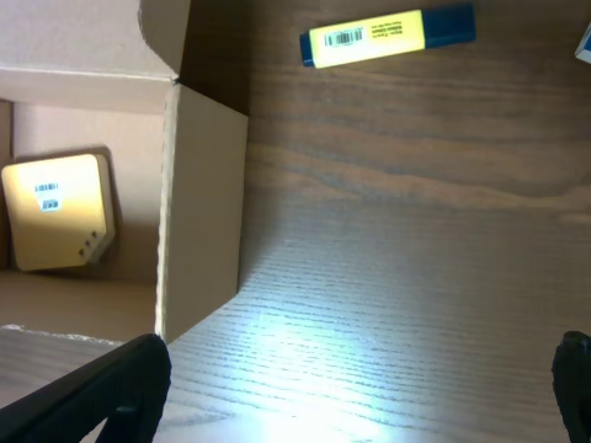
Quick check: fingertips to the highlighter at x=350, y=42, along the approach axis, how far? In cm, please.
About 21.8 cm.
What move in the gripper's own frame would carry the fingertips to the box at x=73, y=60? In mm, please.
140 mm to the left, 61 mm up, 137 mm forward.
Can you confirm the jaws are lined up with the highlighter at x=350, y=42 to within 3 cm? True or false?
False.
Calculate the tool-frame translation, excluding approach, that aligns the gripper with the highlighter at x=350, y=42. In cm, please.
0.5 cm to the left, 6.8 cm up.
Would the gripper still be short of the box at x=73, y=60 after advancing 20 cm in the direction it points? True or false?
False.
